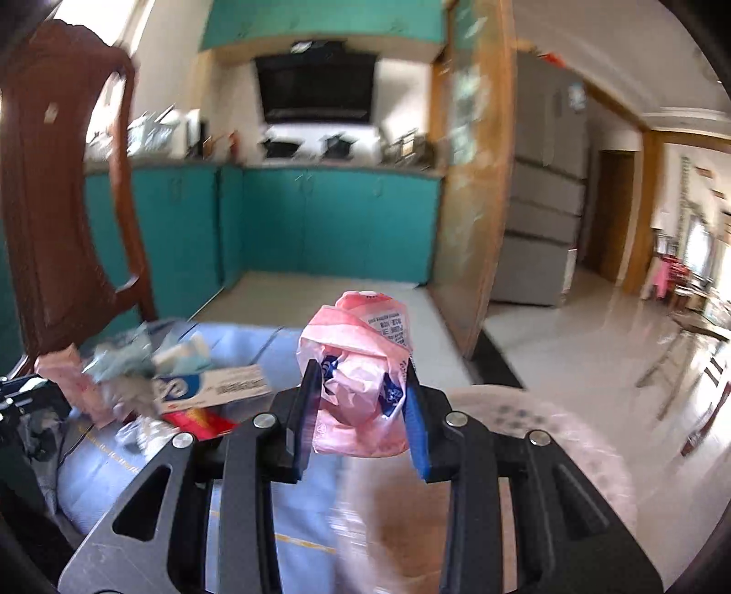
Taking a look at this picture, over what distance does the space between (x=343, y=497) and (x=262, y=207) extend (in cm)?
179.5

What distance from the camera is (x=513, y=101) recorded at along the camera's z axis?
73.6cm

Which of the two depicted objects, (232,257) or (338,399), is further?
(232,257)

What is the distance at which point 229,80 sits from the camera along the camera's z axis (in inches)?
67.37

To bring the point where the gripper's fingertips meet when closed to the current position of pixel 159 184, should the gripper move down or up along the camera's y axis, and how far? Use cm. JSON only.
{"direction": "up", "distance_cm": 47.6}

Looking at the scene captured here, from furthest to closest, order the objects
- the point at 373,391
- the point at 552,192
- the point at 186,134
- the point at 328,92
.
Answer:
the point at 328,92 > the point at 552,192 > the point at 186,134 > the point at 373,391

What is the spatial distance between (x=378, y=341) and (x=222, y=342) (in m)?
0.390

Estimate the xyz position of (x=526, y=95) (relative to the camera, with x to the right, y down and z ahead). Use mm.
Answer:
(1053, -1289, 1221)

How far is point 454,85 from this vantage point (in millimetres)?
1350

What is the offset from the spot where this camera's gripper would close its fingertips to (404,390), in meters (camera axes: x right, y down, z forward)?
(0.015, -0.001, -0.028)

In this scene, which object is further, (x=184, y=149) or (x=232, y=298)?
(x=232, y=298)

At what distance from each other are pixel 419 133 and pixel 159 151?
1835 mm

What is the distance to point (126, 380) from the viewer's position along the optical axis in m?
0.221

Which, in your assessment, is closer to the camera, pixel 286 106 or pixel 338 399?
pixel 338 399

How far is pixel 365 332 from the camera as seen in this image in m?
0.117

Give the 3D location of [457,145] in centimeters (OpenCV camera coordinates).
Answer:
(55.4, -87.4, 140.2)

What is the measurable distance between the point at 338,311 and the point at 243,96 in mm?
2579

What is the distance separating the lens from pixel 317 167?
1613mm

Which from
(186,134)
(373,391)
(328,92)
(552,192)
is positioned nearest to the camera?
(373,391)

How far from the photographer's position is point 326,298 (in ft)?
5.447

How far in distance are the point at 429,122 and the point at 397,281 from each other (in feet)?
4.365

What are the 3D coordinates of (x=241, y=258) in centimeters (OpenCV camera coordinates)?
(-81.5, -25.9, 177.8)

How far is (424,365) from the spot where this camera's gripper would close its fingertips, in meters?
1.074

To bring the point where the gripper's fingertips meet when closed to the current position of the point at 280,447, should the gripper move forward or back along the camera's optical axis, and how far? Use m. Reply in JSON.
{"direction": "back", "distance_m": 0.062}

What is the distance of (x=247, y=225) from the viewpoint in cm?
174.0

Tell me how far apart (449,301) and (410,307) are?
0.263 metres

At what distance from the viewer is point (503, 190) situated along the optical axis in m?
0.870
